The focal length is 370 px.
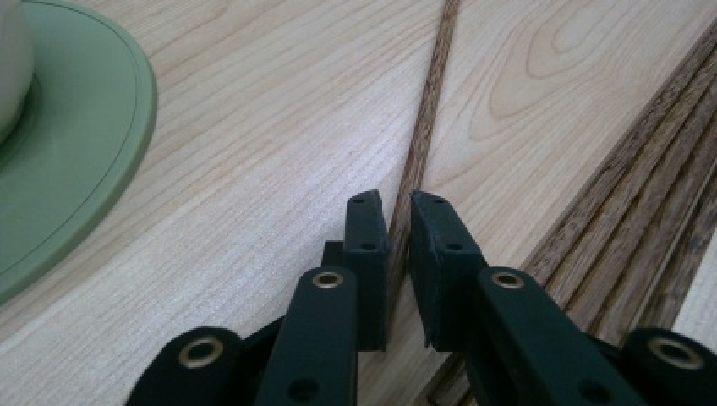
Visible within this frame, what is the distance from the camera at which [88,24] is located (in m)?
0.16

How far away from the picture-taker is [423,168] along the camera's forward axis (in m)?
0.13

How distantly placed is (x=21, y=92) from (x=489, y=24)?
18.1cm

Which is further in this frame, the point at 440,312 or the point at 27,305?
the point at 27,305

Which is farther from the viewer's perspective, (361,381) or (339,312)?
(361,381)

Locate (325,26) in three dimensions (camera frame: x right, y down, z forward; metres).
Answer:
(-0.015, -0.080, 0.166)

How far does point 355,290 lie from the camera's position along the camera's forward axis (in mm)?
68

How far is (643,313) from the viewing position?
4.09 inches

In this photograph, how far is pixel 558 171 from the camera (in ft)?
0.42

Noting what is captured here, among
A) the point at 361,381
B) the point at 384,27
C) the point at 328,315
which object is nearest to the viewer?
the point at 328,315

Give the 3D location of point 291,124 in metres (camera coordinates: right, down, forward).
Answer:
(-0.025, -0.030, 0.137)

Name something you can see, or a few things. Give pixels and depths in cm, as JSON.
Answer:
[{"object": "green saucer", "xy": [76, 144], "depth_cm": 12.5}]

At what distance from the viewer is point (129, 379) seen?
0.09 meters

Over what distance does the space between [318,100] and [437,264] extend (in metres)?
0.09

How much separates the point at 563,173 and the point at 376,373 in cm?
9.3

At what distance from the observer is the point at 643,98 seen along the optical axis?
0.15m

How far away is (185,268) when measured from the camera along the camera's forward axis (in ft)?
0.36

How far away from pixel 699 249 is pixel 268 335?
0.13 metres
